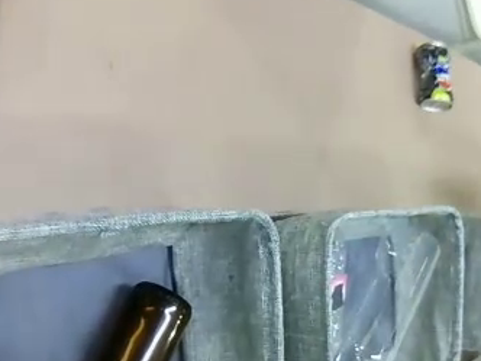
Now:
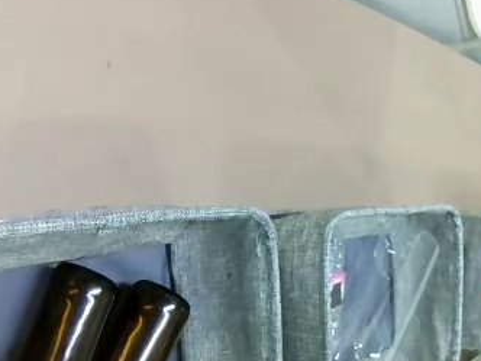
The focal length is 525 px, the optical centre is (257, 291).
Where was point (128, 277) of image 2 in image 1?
[129, 279]
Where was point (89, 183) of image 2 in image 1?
[90, 185]
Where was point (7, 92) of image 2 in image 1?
[9, 93]
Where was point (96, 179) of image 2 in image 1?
[98, 180]
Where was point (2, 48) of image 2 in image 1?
[3, 49]
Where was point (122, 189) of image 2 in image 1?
[124, 190]
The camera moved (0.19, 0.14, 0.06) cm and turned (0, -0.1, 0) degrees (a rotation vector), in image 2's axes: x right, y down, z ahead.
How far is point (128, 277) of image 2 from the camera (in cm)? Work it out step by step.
Same point in image 1: (129, 279)
Lens distortion: small
Without the rotation = (129, 279) rotated by (0, 0.1, 0) degrees = (130, 279)
Shift in x = 130 − 128 = 2 px, too small to triangulate
Estimated depth ≈ 42.9 cm
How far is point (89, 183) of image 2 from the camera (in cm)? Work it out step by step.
Same point in image 1: (90, 185)
Lens distortion: too large to triangulate
Estimated depth ≈ 41.7 cm
